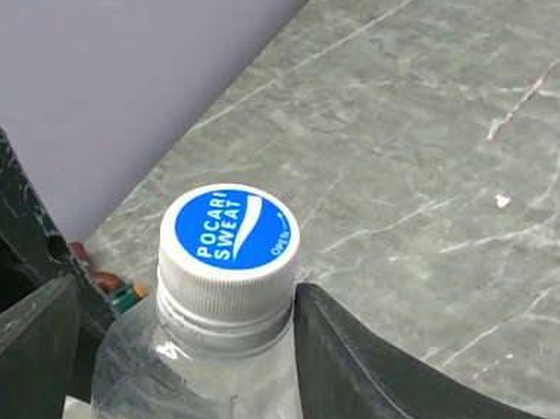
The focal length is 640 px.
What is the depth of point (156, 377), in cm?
17.0
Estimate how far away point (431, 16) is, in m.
0.671
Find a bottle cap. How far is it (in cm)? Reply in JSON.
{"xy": [228, 260], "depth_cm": 13.4}
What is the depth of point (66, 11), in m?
0.585
